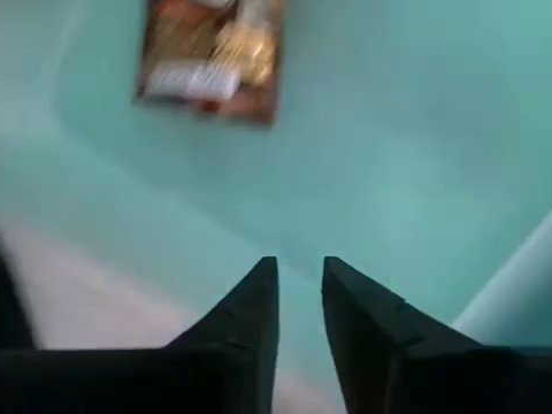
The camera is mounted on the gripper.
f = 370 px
> distance from camera to point <151, 59>?
[A] 14 centimetres
[B] 7 centimetres
[A] 14 centimetres
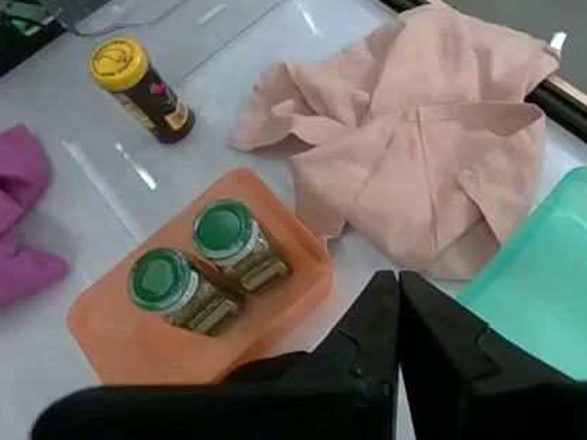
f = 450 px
> distance from camera to point <211, 20>?
[A] 56 centimetres
[B] 122 centimetres
[A] 56 centimetres
